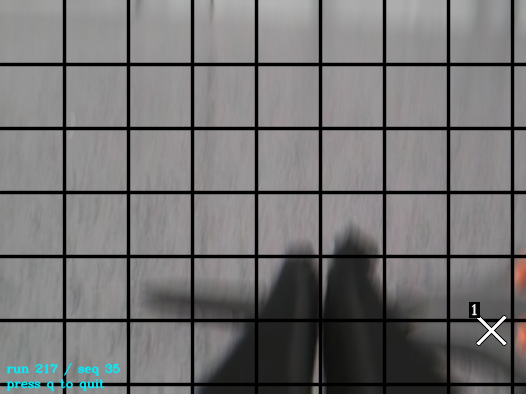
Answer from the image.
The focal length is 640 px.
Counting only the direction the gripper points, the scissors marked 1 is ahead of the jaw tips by 0.085 m.
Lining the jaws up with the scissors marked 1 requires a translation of 0.060 m right and 0.077 m down.
